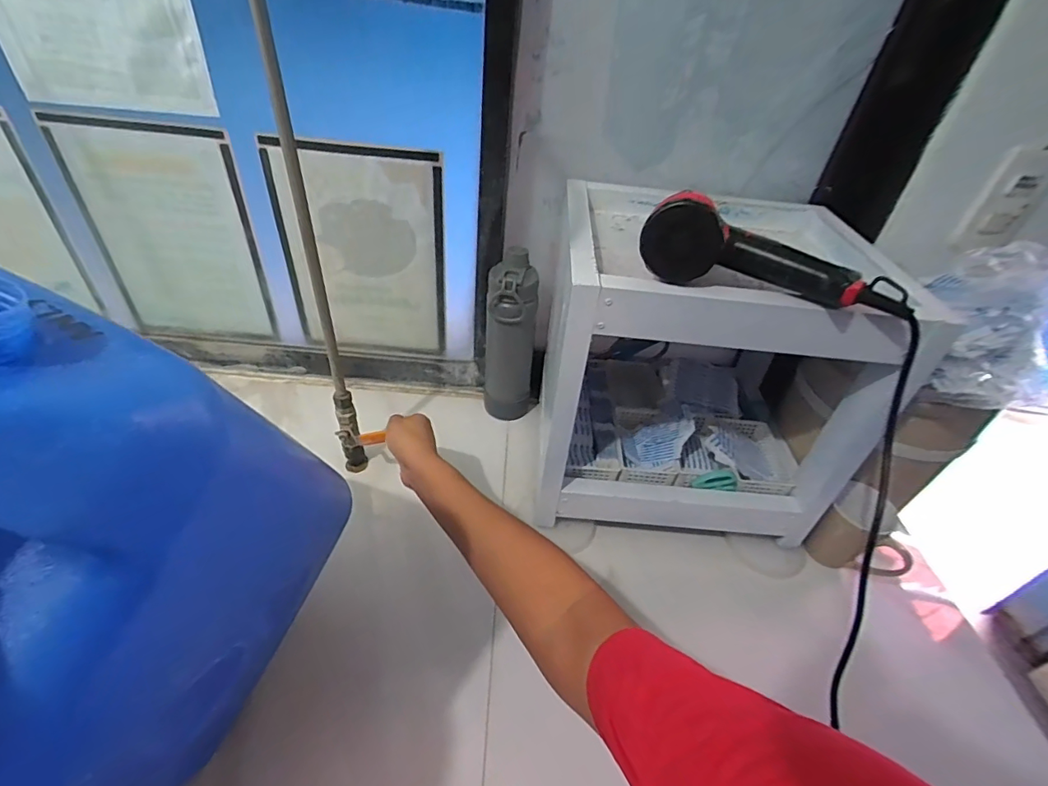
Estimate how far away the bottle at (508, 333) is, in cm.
73.9
